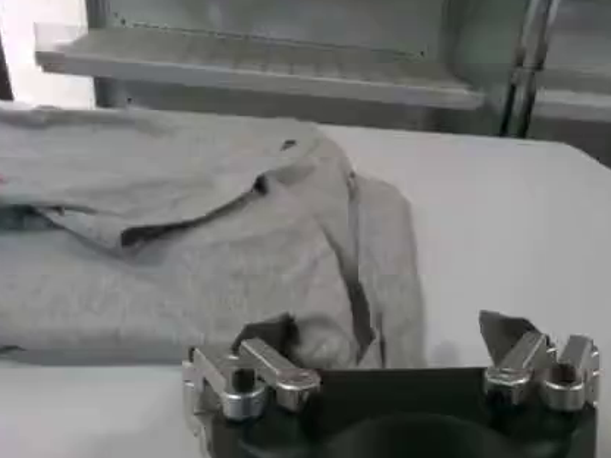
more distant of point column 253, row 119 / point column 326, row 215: Point column 253, row 119.
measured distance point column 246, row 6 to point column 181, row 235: 115.4cm.
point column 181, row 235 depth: 29.9cm.
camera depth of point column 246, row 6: 129.2cm.
